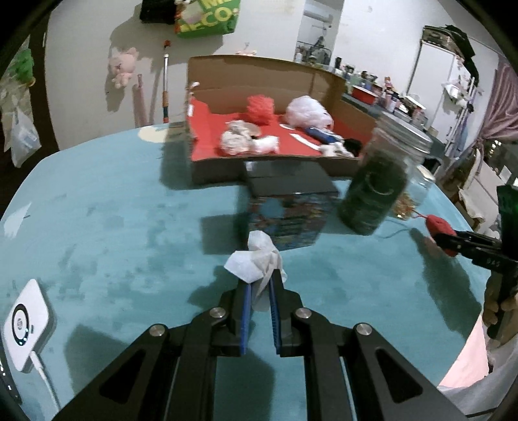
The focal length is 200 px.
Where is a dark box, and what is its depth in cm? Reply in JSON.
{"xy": [288, 201], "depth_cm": 12.3}
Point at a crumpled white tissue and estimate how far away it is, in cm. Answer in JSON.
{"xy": [255, 258], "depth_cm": 11.1}
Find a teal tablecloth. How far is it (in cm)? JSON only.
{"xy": [113, 226], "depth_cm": 15.5}
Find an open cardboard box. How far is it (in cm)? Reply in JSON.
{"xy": [259, 73], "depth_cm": 32.2}
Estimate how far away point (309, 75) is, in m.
0.343
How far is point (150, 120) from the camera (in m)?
0.991
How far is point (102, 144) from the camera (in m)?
0.263
